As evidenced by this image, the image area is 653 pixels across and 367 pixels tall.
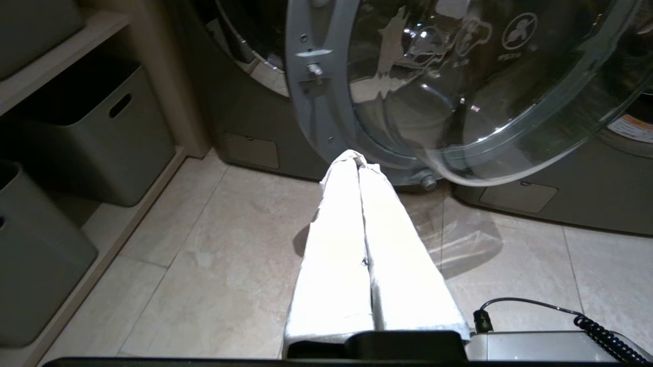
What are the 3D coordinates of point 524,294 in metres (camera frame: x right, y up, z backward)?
(0.503, -0.274, -0.834)

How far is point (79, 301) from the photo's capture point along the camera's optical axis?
2.642 feet

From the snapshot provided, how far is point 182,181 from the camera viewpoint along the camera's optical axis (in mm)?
1071

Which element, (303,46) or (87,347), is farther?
(87,347)

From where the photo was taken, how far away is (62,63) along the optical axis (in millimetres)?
675

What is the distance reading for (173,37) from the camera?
84.2 centimetres

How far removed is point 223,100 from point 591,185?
0.970m

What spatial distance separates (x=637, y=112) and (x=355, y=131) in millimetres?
678

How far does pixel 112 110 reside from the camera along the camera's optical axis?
31.06 inches

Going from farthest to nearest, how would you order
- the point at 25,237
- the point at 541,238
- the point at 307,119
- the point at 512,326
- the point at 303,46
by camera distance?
1. the point at 541,238
2. the point at 512,326
3. the point at 25,237
4. the point at 307,119
5. the point at 303,46

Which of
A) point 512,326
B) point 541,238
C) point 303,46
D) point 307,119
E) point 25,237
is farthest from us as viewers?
point 541,238

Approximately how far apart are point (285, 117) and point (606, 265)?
947 mm

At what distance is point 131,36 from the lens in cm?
80.8

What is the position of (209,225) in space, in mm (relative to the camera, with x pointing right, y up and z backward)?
(-334, -111, -968)

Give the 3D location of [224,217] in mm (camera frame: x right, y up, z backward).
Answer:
(-296, -92, -983)

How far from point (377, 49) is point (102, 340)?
856mm

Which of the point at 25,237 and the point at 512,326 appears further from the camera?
the point at 512,326

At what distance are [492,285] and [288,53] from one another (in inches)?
30.65

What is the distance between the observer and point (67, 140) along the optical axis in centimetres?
72.4

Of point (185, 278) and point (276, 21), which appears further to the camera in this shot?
point (185, 278)

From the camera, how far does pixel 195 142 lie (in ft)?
3.519

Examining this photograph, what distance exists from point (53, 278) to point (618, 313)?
132.7cm

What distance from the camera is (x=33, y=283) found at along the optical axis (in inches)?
27.34
